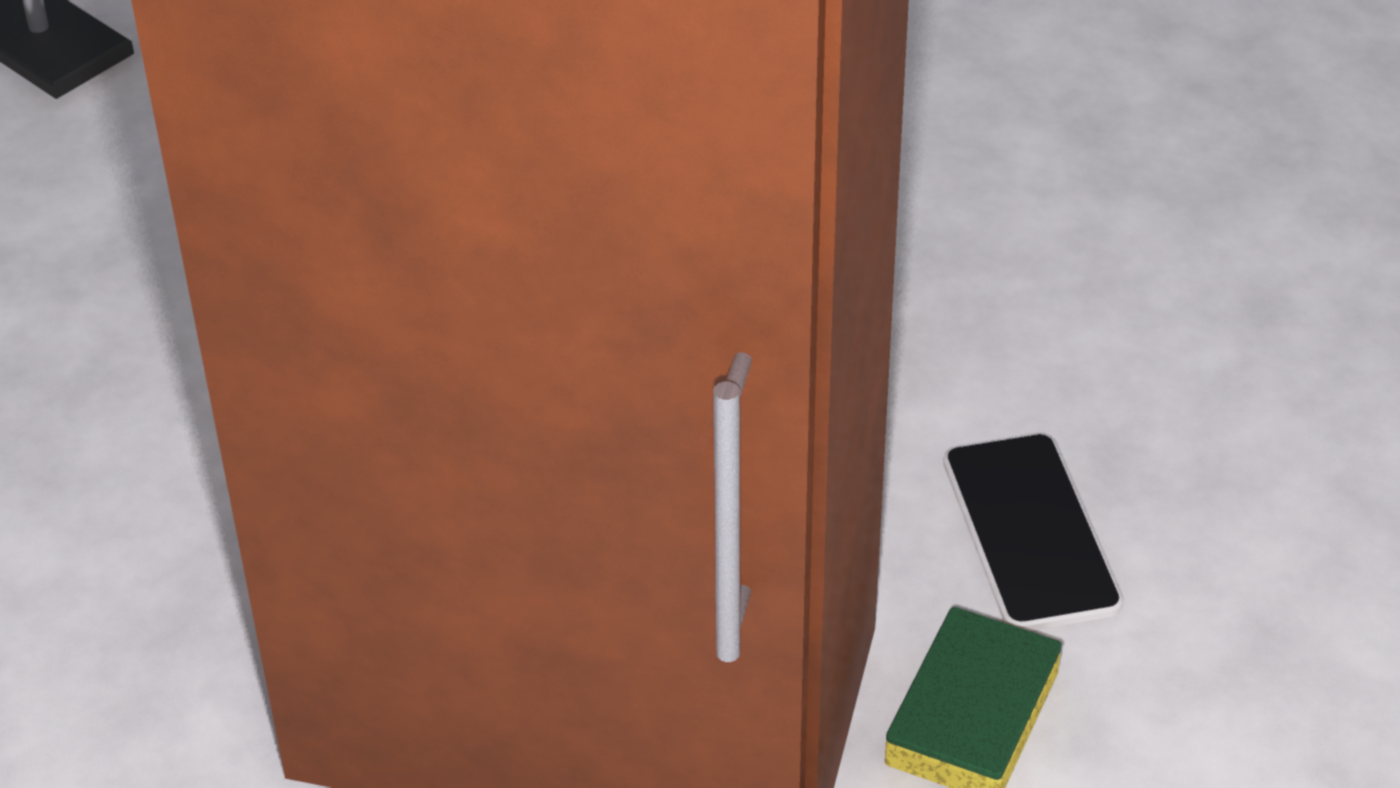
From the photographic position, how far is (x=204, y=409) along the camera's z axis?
1.646 metres

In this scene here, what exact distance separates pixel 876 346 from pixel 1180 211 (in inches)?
20.94

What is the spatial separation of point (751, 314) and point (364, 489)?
0.240 metres

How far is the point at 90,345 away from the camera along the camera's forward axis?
1688 mm

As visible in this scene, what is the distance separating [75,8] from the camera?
1918mm

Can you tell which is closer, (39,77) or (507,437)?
(507,437)

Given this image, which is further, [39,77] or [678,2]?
[39,77]

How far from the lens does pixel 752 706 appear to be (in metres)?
1.299

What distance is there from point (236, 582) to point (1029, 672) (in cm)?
45.9

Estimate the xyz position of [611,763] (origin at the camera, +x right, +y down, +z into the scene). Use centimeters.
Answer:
(-4.5, 18.8, 135.9)

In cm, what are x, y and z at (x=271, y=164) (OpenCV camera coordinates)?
(-18.0, -9.7, 112.3)

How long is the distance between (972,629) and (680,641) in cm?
25.7

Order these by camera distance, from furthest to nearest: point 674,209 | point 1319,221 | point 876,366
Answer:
point 1319,221 > point 876,366 > point 674,209

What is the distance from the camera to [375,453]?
1236mm

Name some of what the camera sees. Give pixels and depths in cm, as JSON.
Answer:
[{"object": "phone", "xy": [1032, 532], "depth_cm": 155.4}]

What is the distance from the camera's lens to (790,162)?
105.4cm

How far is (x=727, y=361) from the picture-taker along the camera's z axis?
113.9 centimetres

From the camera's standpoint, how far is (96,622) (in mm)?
1524
